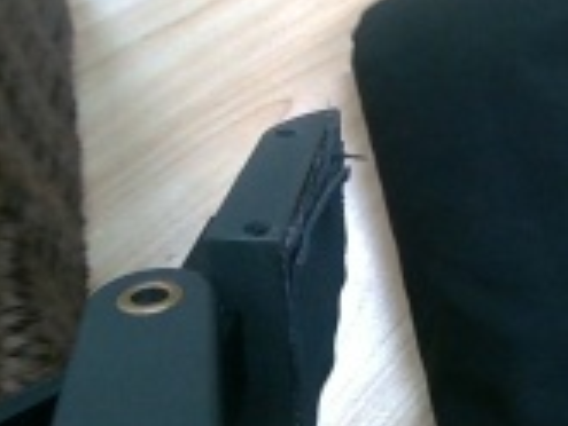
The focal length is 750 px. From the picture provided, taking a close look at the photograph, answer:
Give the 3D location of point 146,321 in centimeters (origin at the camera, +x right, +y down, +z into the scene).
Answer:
(-1.2, 1.0, 7.3)

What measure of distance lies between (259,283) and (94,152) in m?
0.18

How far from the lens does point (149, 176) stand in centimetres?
24.5

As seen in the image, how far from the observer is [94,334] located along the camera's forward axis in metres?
0.07

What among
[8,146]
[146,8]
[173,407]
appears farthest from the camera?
[146,8]

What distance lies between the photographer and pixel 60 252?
0.665ft

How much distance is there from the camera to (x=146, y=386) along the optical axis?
2.56 inches

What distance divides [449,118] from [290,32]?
0.264 feet

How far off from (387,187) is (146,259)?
0.244 ft

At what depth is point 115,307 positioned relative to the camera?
0.08 metres

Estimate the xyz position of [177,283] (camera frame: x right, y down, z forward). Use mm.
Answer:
(-10, 7, 78)

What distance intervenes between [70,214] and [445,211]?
104mm

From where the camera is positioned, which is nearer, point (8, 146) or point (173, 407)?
point (173, 407)

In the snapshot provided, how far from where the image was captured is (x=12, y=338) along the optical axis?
0.521 ft

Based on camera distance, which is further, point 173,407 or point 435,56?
point 435,56

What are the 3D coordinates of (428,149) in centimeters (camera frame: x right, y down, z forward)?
(4.2, -1.8, 21.2)

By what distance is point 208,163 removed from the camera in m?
0.25

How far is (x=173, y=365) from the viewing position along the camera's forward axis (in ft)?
0.22

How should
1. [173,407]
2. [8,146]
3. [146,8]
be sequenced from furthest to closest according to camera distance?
[146,8]
[8,146]
[173,407]

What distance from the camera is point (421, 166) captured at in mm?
213

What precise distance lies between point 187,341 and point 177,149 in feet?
0.60

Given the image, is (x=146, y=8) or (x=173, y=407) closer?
(x=173, y=407)
